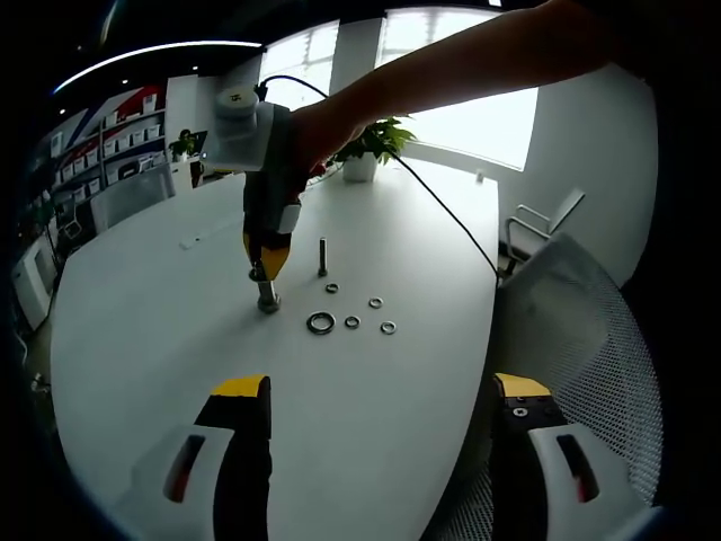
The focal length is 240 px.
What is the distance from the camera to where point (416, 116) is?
7.635 feet

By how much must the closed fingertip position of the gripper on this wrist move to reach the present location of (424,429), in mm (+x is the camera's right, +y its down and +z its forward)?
(43, 84, 69)

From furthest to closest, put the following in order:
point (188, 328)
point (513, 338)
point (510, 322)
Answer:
point (510, 322) → point (513, 338) → point (188, 328)

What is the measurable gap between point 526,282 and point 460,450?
10.85 inches

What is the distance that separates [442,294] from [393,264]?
0.103m

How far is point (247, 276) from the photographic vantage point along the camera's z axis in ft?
1.126

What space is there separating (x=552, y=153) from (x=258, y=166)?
2.680m

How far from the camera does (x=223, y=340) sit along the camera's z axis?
0.779 ft

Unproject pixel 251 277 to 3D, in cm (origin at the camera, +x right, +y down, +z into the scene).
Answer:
(-14.5, 0.2, 25.9)

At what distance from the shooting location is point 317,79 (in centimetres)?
258.4

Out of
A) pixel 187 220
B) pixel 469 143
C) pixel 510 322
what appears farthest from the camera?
pixel 469 143

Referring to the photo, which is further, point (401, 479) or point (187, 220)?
point (187, 220)

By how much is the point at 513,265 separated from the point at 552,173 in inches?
53.14

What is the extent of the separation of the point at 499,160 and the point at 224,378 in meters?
2.792

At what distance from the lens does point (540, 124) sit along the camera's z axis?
5.189 feet

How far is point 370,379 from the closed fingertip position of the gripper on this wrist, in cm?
12.2

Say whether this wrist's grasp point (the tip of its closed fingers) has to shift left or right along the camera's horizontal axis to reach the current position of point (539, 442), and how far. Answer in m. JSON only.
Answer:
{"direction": "right", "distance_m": 0.050}

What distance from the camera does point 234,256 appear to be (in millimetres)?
388

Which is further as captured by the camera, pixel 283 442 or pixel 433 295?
pixel 433 295

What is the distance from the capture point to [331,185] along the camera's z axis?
0.847 m

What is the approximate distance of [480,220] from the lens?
69.8 cm

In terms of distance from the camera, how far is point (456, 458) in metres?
0.159

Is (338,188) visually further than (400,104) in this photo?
Yes

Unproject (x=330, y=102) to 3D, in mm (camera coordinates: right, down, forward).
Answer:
(-40, -160, 174)

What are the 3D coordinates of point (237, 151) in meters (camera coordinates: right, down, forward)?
(-0.109, -0.099, 0.148)

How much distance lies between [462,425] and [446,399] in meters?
0.034

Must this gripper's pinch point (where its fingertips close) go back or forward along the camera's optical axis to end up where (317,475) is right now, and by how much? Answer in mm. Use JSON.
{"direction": "forward", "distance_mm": 25}
